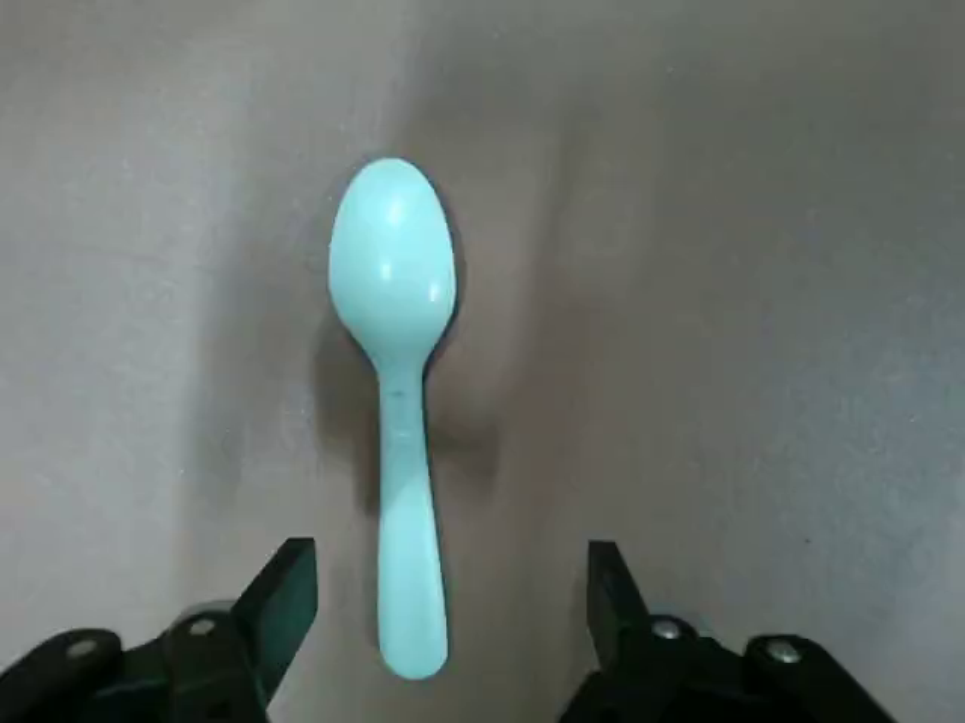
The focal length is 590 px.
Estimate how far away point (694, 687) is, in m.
0.090
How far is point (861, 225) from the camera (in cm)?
15.5
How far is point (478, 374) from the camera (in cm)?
16.7
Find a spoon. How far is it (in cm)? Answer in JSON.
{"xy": [395, 286], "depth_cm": 15.0}
